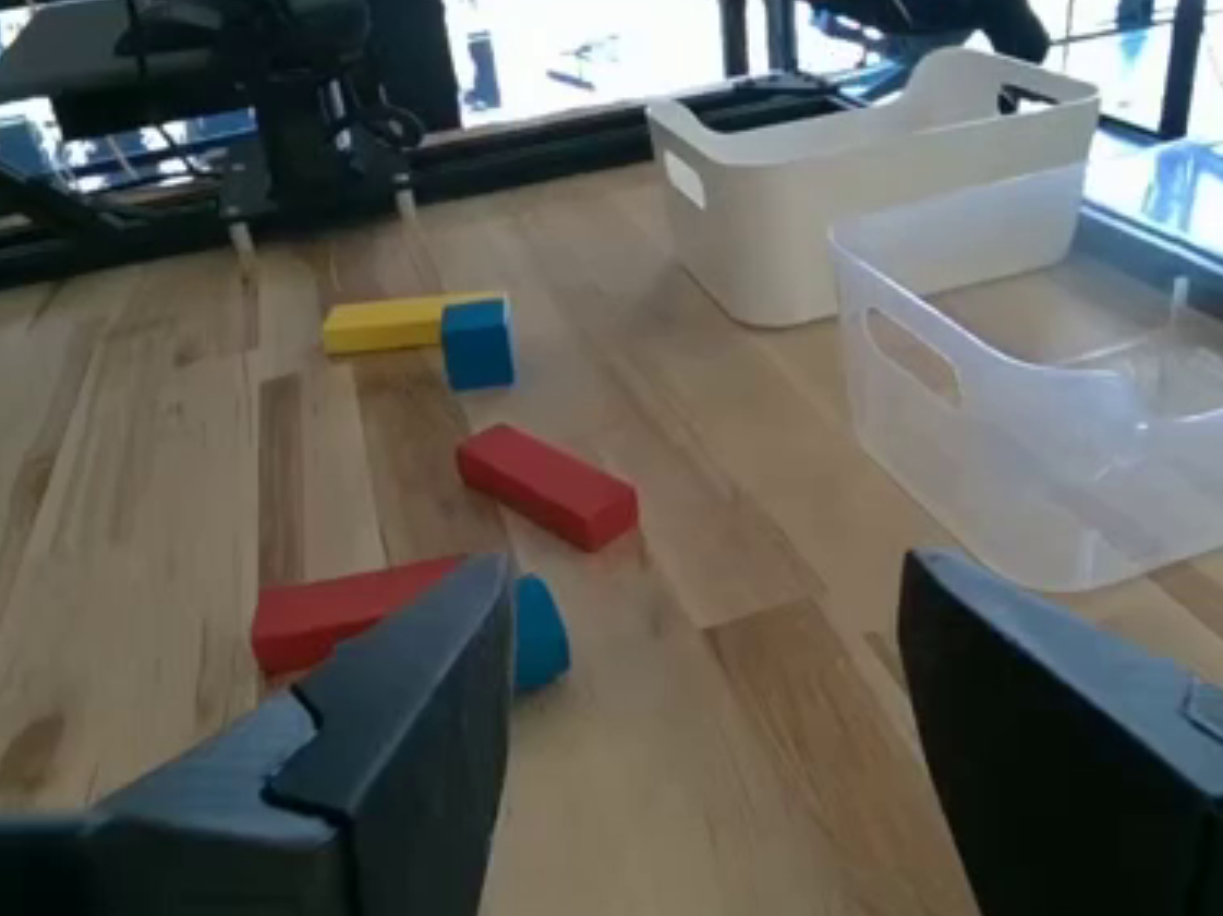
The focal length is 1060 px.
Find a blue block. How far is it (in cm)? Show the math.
Pixel: (472, 322)
Edge pixels: (473, 304), (480, 388)
Size in pixels = sqrt((480 - 473)^2 + (388 - 304)^2) = 84 px
True size: about 3.8 cm
Distance from the camera = focal length * true size / size in pixels = 1060 * 3.8 / 84 = 48.0 cm
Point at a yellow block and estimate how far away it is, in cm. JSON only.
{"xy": [384, 325], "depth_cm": 51.6}
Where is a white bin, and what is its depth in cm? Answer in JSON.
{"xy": [763, 184], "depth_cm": 45.6}
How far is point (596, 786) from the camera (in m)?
0.28
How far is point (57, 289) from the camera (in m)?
0.66
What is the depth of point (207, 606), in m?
0.36
